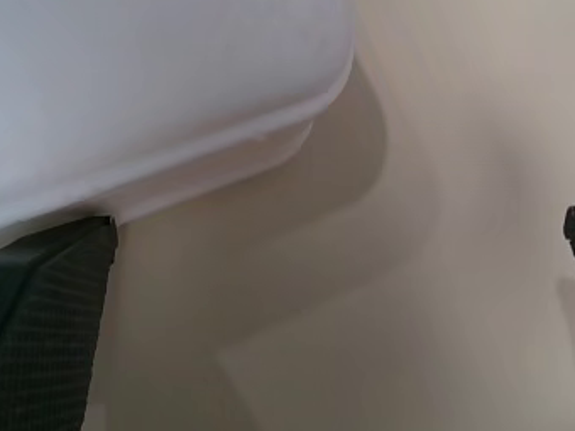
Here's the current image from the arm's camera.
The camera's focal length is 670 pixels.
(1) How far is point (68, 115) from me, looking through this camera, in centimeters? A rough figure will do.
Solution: 8
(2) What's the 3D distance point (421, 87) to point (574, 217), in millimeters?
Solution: 45
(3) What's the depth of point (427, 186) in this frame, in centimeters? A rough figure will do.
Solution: 13
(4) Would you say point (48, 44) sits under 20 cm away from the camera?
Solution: Yes
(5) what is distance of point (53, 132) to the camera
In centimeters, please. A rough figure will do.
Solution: 8
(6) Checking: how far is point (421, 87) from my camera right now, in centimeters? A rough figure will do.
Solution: 13
